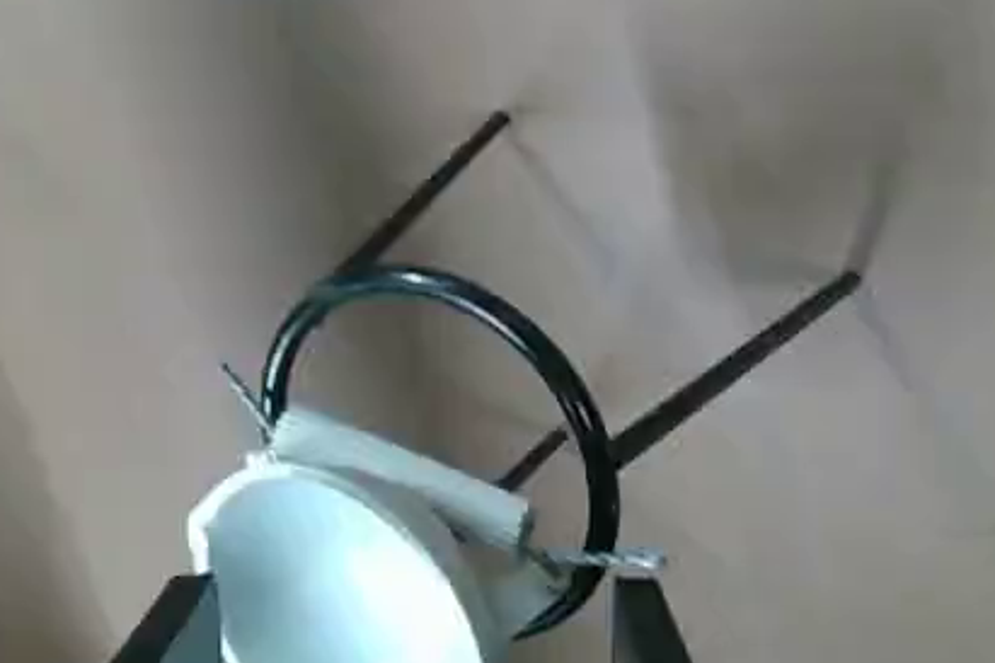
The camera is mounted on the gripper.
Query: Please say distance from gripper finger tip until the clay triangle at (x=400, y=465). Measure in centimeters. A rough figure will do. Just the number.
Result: 3
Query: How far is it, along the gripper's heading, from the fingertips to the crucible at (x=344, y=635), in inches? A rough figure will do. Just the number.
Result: 1
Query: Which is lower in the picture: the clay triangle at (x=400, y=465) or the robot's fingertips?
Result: the robot's fingertips
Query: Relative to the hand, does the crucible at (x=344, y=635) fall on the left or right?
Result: left
